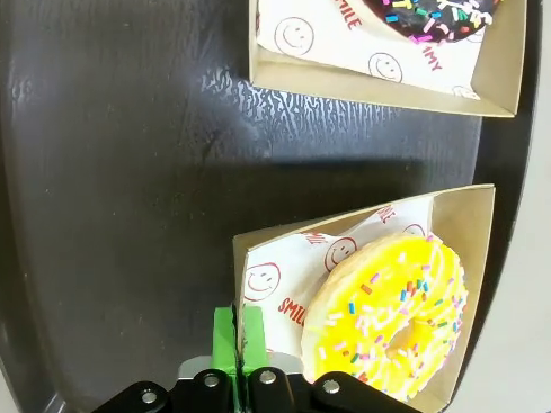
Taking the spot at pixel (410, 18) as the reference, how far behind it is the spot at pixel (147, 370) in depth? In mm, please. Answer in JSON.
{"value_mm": 77}
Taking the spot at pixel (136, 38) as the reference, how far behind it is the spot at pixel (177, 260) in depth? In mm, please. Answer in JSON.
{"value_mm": 39}
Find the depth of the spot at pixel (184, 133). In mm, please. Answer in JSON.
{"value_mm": 184}
